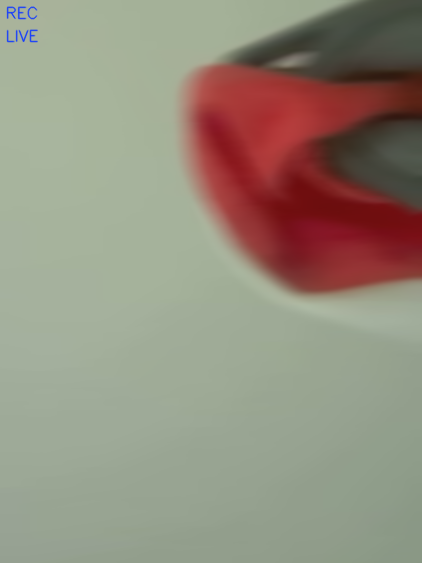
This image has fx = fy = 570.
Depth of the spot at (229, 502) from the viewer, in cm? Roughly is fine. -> about 73 cm
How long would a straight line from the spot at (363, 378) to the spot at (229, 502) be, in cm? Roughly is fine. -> about 20 cm
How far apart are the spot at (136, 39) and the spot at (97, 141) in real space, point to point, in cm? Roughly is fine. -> about 14 cm
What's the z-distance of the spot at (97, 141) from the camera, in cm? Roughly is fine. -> about 68 cm
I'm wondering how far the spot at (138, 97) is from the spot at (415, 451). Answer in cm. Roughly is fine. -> about 53 cm
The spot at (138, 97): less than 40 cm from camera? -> no
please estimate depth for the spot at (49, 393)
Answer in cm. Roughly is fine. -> about 72 cm
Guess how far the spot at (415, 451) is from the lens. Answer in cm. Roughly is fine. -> about 72 cm
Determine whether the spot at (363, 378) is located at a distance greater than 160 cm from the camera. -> no
